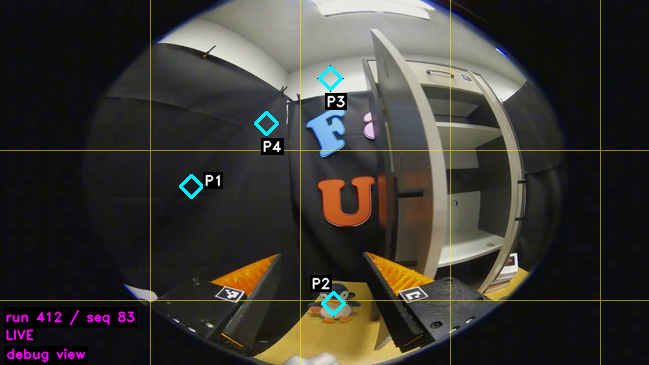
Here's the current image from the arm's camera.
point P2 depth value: 0.438m.
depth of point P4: 0.834m.
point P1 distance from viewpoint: 0.464m.
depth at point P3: 1.340m.
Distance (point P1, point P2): 0.720m.
